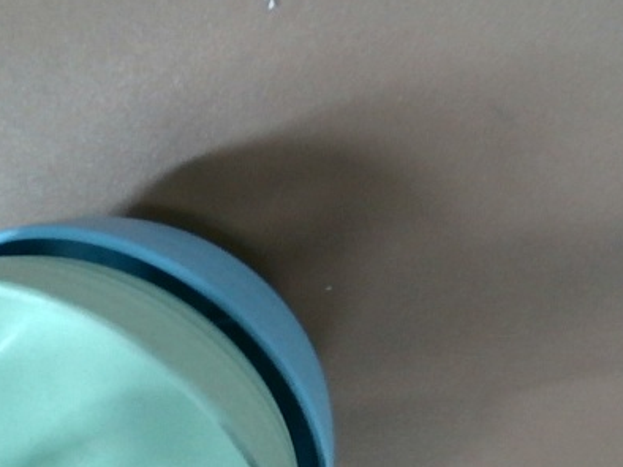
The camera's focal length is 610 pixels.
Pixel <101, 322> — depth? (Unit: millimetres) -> 120 millimeters
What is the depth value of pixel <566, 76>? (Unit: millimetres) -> 160 millimeters
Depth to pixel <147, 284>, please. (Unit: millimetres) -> 142 millimeters
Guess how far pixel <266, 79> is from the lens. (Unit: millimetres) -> 181 millimeters
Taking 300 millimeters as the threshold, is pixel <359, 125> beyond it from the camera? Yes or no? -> No
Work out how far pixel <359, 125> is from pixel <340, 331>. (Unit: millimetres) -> 68 millimeters
